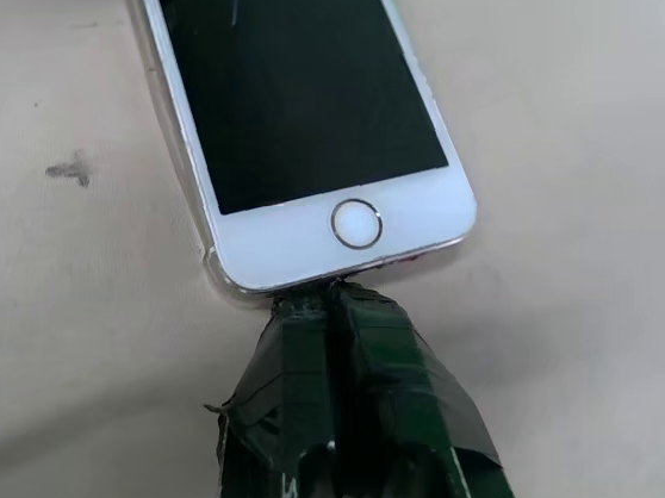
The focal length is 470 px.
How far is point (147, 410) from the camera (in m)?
0.08
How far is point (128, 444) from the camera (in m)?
0.08
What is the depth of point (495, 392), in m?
0.10
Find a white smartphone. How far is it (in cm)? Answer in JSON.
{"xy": [316, 161], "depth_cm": 9.1}
